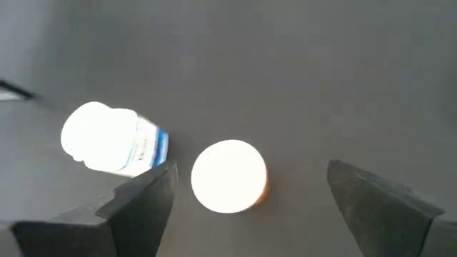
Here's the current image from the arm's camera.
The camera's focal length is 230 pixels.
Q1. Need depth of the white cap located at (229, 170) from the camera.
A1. 14.8 cm

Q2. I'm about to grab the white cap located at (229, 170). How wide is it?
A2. 4.8 cm

